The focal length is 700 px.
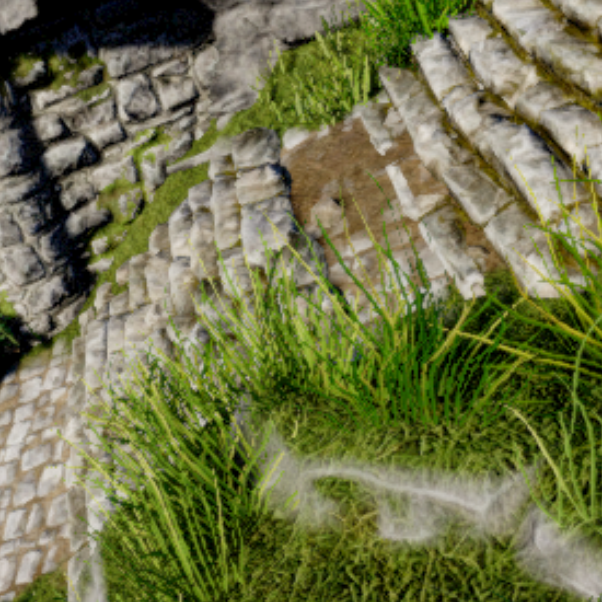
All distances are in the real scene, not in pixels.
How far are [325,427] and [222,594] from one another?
784 millimetres

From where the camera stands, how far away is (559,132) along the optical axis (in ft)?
17.8

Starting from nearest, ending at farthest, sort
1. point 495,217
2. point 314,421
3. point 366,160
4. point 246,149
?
point 314,421
point 495,217
point 366,160
point 246,149

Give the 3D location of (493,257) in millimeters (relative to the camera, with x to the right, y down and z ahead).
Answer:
(1390, -260, 5384)

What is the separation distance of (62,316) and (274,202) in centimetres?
370

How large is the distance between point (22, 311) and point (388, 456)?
7591 mm

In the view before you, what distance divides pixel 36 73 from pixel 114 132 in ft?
3.39

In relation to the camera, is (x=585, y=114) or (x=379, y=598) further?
(x=585, y=114)

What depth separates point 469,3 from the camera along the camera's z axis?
305 inches

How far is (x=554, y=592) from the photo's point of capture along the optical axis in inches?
82.9

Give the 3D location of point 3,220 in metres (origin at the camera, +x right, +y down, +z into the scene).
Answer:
(-3.58, -0.90, 8.61)

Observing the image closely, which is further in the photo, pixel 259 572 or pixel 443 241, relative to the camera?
pixel 443 241

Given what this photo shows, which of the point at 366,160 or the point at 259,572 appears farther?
the point at 366,160

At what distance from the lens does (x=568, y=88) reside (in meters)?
5.83

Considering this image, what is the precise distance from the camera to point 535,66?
20.9 feet

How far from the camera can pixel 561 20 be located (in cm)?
645

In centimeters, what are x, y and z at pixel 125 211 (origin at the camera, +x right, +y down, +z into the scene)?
(-225, -106, 929)

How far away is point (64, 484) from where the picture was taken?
22.7 ft

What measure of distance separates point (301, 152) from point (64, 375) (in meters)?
3.81

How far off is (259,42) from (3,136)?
3154mm

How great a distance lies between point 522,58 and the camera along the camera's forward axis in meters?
6.52

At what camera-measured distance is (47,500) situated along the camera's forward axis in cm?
689

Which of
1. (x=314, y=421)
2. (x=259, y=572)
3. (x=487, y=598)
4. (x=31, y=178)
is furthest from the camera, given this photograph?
(x=31, y=178)
